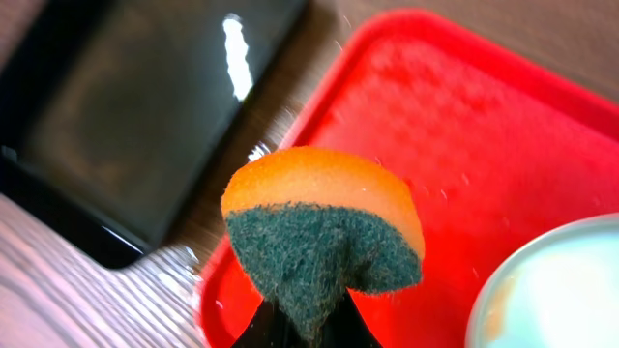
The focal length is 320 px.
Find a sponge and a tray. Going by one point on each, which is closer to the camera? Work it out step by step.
Sponge: at (319, 208), depth ≈ 7.1 cm
Tray: at (495, 136), depth ≈ 23.2 cm
Comparison: 7.1 < 23.2
Closer: sponge
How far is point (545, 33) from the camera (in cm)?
23.9
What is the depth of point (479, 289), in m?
0.223
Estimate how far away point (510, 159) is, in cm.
22.9
